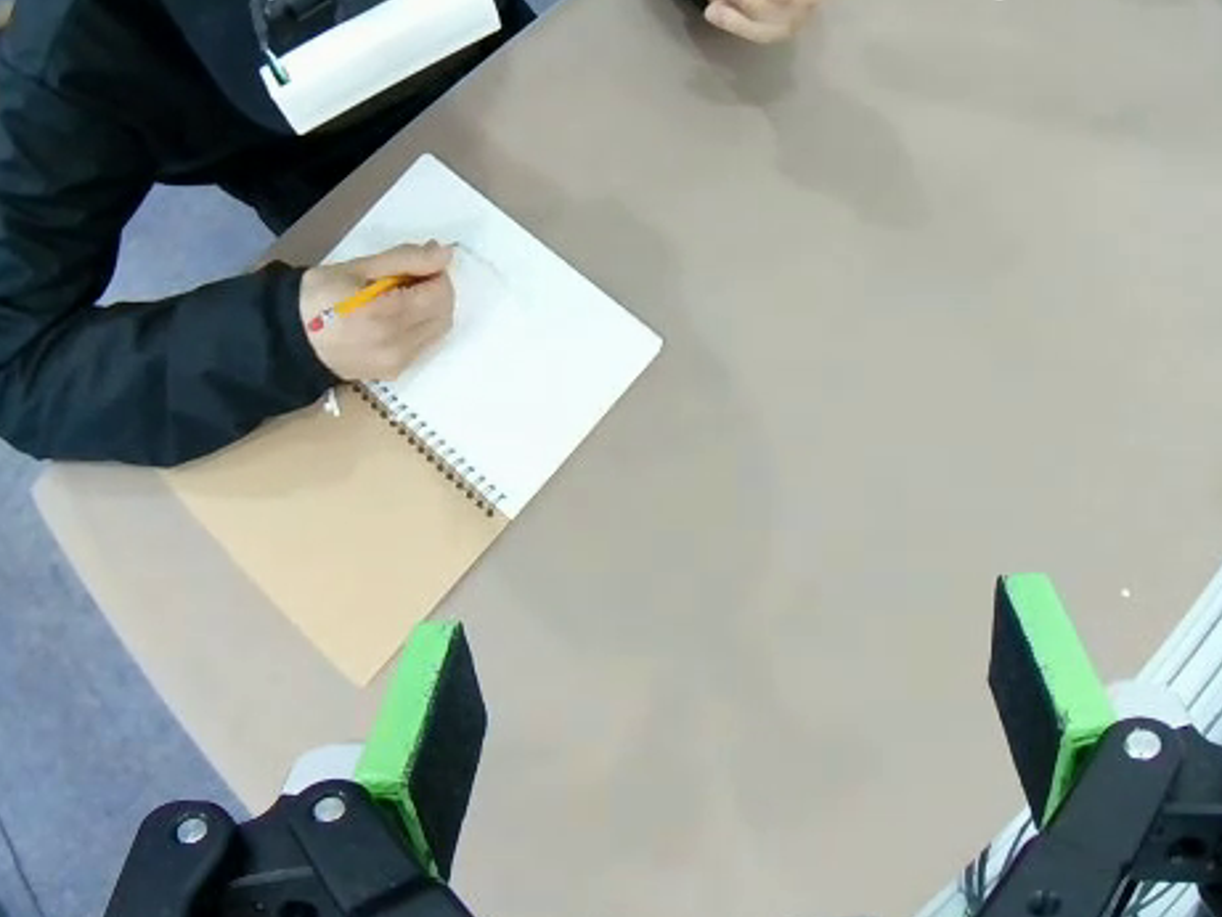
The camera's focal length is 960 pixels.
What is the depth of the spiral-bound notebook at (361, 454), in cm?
61.3
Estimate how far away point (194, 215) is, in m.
1.573
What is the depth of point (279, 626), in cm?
54.7
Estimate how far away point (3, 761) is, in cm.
129.3
